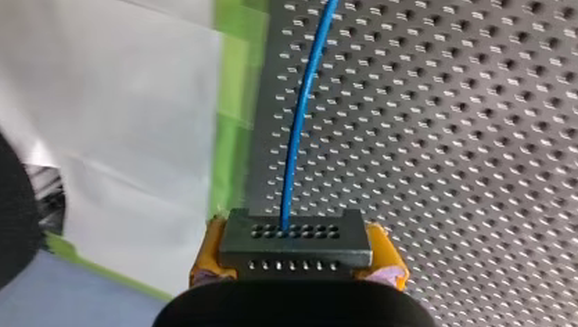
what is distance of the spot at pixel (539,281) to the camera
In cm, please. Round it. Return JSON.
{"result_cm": 39}
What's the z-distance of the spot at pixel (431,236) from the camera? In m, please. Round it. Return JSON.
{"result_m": 0.40}
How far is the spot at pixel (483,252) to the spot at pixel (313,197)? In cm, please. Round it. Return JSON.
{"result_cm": 17}
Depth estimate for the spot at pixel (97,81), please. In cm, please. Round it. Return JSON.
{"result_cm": 48}
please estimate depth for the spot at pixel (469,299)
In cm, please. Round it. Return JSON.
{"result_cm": 43}
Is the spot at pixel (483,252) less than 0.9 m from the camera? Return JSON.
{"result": true}
